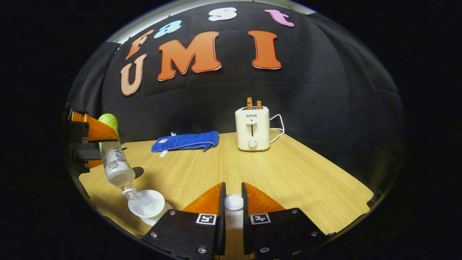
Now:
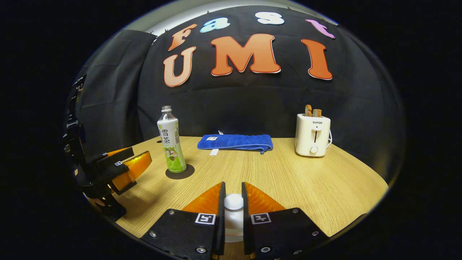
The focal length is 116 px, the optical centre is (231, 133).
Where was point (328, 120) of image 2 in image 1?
[266, 111]
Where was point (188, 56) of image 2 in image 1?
[140, 64]
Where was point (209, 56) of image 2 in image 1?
[157, 62]
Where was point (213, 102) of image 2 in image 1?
[162, 106]
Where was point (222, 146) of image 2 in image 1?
[169, 147]
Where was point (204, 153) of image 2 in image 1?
[155, 156]
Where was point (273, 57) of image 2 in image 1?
[214, 54]
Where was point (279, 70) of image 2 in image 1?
[219, 66]
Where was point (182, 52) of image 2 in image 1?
[135, 61]
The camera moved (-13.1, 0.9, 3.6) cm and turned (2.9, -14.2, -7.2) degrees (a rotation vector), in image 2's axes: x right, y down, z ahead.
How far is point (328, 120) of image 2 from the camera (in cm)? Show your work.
Same point in image 1: (266, 111)
Lens distortion: too large to triangulate
Estimated depth: about 30.6 cm
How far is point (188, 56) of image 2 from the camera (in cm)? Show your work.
Same point in image 1: (140, 64)
Lens distortion: too large to triangulate
Estimated depth: about 55.7 cm
